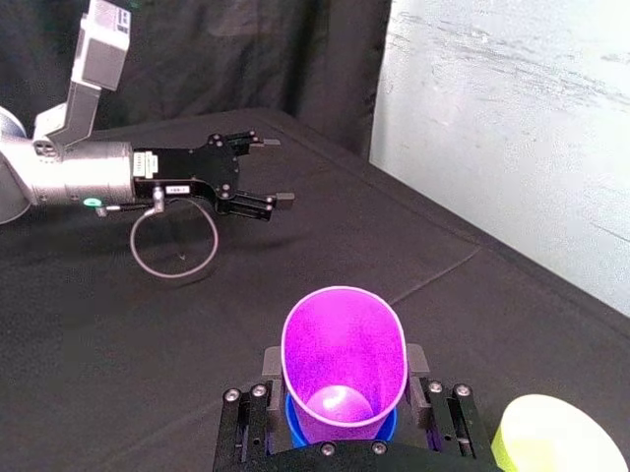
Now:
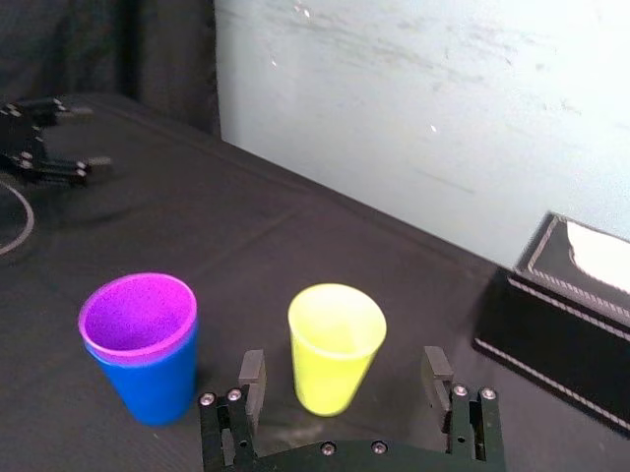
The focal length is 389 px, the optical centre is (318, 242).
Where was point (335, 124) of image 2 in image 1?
[495, 158]
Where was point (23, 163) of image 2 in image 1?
[222, 195]
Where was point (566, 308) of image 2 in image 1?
out of view
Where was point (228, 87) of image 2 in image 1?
[381, 107]
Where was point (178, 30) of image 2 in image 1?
[345, 53]
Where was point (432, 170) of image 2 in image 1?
[614, 226]
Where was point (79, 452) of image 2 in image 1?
out of view
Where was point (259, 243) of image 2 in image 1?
[422, 296]
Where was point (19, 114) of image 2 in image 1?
[221, 144]
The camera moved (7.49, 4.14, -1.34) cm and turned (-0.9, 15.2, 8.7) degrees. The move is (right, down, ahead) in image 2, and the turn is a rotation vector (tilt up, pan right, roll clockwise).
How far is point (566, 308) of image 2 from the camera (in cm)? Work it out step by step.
Match in image 1: out of view, so can't triangulate
Depth ≈ 28.4 cm
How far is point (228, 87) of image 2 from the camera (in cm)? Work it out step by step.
Match in image 1: (381, 107)
Lens distortion: small
Without the rotation = (381, 107) rotated by (0.9, -15.2, -8.7) degrees = (256, 100)
Shift in x = 256 − 228 = 28 px
Pixels from centre = 256 − 318 = -62 px
Depth = (focal length × move right − pixels from centre × move ahead) ÷ shift = (389 × 7.49 − (-62) × (-1.34)) ÷ 28 = (2913.61 − 83.08) ÷ 28 = 2830.53 ÷ 28 = 101.1 cm
